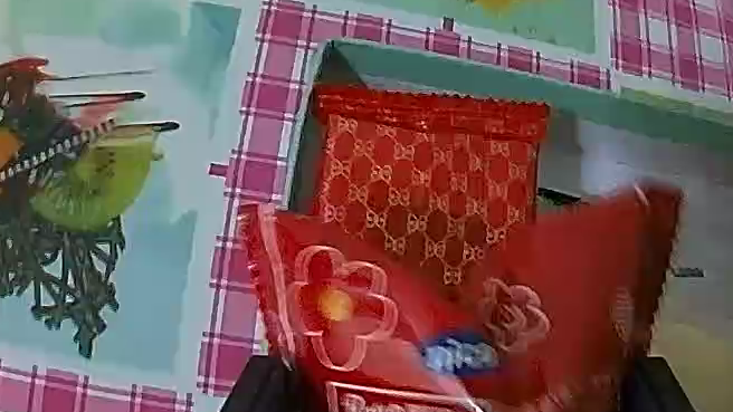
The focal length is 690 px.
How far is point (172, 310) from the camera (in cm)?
16.3
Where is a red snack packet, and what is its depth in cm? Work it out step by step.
Position in the image: (428, 176)
Endpoints: (318, 181), (534, 203)
Span in the image = √((534 - 318)² + (203 - 181)²) = 217 px
Actual span ≈ 5.2 cm
Distance = focal length × actual span / span in the image = 690 × 5.2 / 217 = 16.5 cm
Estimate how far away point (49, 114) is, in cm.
17.1
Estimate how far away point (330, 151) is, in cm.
15.9
